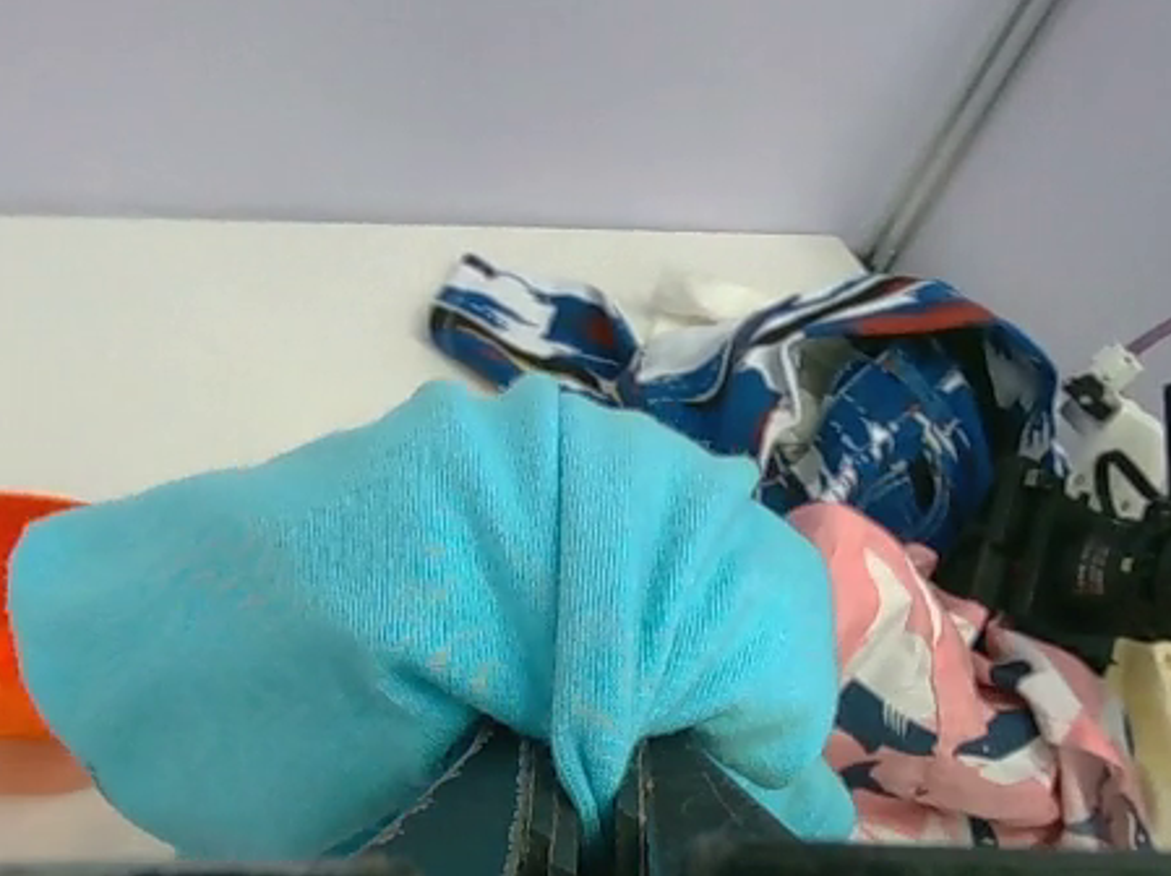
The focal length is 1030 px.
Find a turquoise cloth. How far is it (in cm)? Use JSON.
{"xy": [431, 595], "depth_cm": 11.1}
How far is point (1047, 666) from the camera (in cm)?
45.8
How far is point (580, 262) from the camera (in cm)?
79.1
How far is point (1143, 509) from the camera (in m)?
0.49
